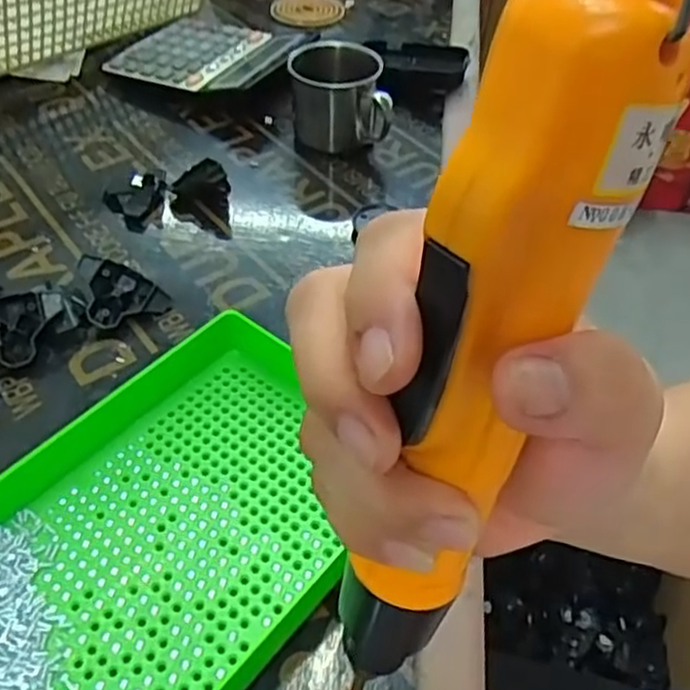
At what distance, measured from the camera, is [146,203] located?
53.9 cm

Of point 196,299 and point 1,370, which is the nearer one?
point 1,370

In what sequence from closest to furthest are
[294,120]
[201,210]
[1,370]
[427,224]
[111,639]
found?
1. [427,224]
2. [111,639]
3. [1,370]
4. [201,210]
5. [294,120]

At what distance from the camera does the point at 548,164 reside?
0.413 feet

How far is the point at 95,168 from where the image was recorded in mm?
577

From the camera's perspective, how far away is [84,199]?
0.549 m

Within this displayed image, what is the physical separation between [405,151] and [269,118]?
12.3cm

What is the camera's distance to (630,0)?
0.386 feet

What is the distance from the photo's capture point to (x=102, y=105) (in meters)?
0.666

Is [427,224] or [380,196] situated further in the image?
[380,196]

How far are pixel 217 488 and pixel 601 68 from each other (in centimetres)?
30.6

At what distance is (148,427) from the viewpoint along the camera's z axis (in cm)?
40.4

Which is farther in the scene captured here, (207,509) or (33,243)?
(33,243)

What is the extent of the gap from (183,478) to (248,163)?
298 millimetres

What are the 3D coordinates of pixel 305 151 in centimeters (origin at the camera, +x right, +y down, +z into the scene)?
(-3.2, -15.9, 59.5)

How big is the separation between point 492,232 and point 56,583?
0.965 ft

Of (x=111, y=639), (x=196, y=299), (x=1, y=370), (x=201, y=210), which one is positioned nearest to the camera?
(x=111, y=639)

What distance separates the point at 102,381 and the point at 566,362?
35.0 centimetres

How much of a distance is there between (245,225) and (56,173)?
0.163 metres

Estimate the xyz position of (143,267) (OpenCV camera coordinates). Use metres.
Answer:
(-0.137, -0.053, 0.498)

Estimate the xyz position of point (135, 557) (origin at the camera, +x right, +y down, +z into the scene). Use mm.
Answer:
(-98, 99, 352)

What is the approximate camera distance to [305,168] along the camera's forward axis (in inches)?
22.97

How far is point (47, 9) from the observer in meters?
0.609
